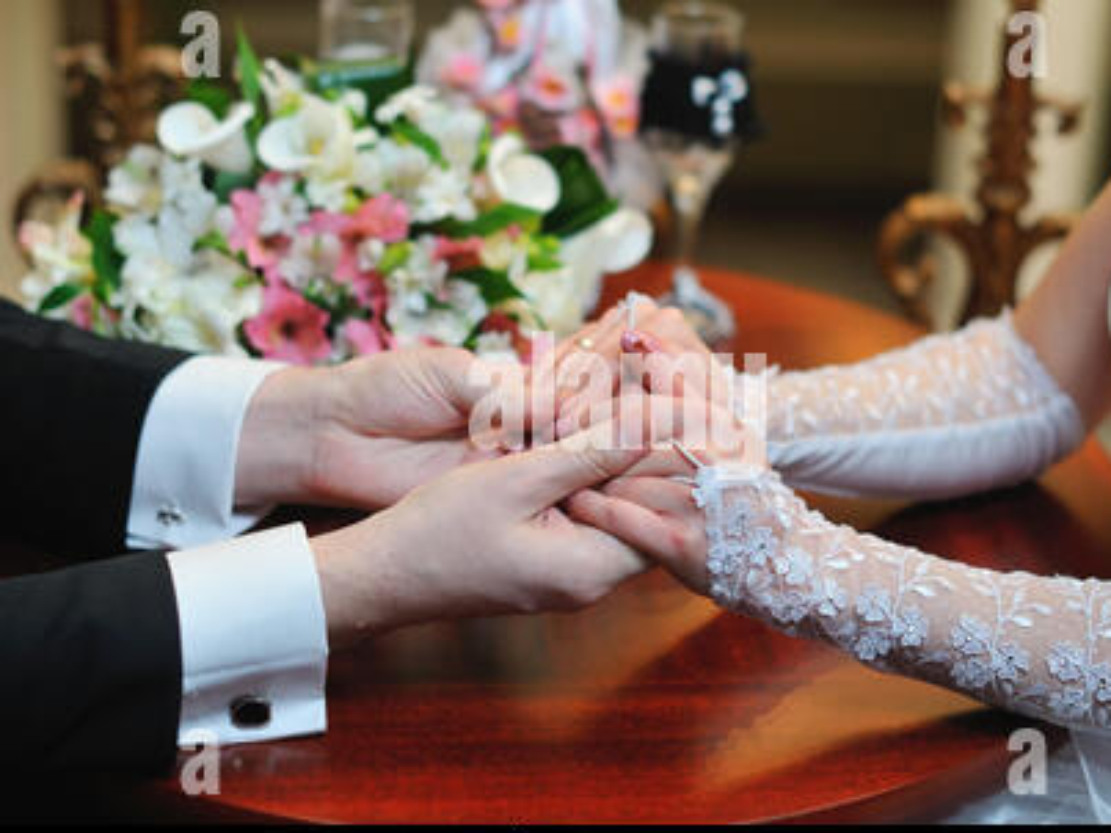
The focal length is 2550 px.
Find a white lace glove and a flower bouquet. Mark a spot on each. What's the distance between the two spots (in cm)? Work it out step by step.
White lace glove: pixel (922, 417), depth ≈ 134.7 cm
Flower bouquet: pixel (332, 227), depth ≈ 132.7 cm
Offset in the image plane ≈ 32.4 cm
Depth offset = 134.7 − 132.7 = 2.0 cm
Distance = √(offset in the image plane² + depth offset²) = √(32.4² + 2.0²) = 32.5 cm
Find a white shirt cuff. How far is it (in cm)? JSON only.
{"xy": [252, 638], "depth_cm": 111.7}
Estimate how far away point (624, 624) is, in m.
1.22
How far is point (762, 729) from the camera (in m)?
1.14
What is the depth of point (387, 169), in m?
1.34
